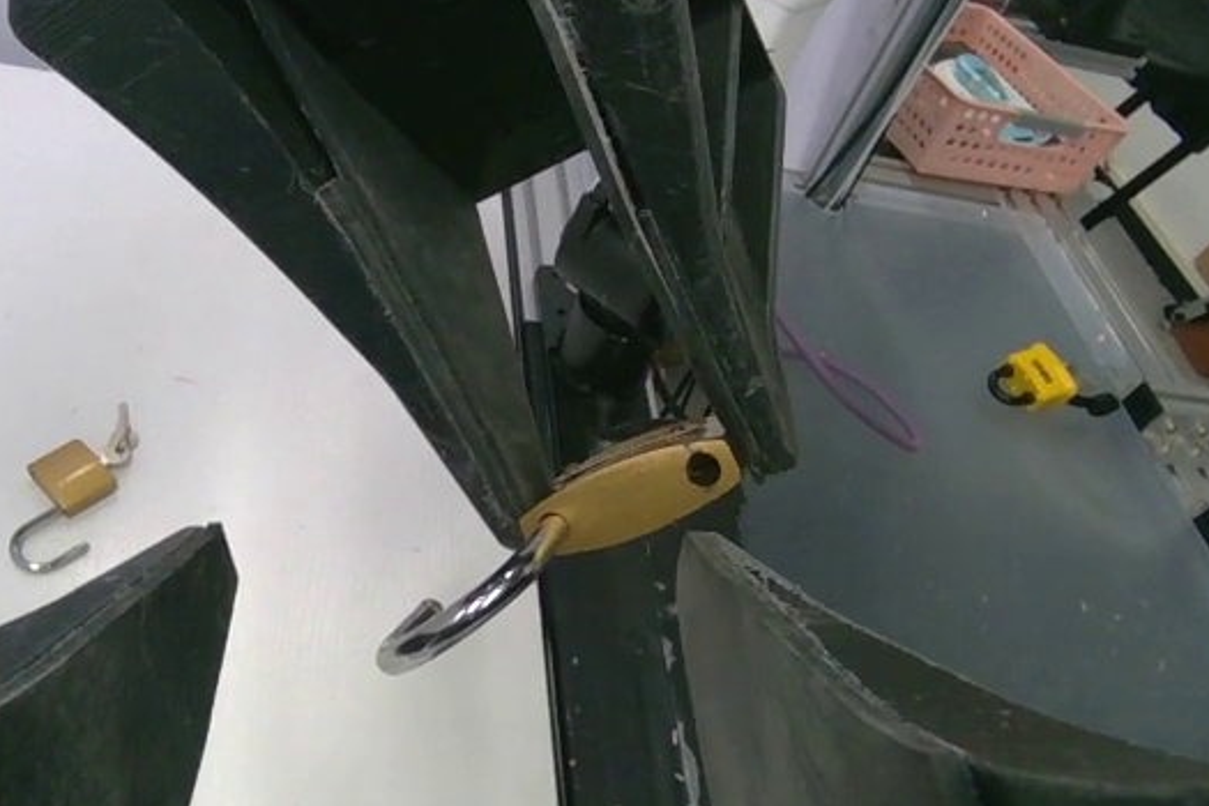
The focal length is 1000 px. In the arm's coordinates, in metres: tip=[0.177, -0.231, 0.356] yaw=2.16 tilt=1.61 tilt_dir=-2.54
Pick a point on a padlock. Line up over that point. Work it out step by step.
Padlock: at (632, 496)
Where the gripper would land: below the picture
Gap right in the picture ≈ 0.029 m
Gap up in the picture ≈ 0.014 m
Picture right, in the arm's axes = (cos(yaw), sin(yaw)) = (cos(2.16), sin(2.16)) = (-0.556, 0.831)
Picture up, in the arm's axes = (-sin(yaw), cos(yaw)) = (-0.831, -0.556)
Move = gap right × picture right + gap up × picture up = 0.029 × (-0.556, 0.831) + 0.014 × (-0.831, -0.556) = (-0.028, 0.016) m
Goal = tip + move = (0.177, -0.231) + (-0.028, 0.016) = (0.149, -0.215) m
Distance to move = √((-0.028)² + 0.016²) = 0.032 m
Lined up before moving (within 0.02 m)? 0.032 ≥ 0.02, so no
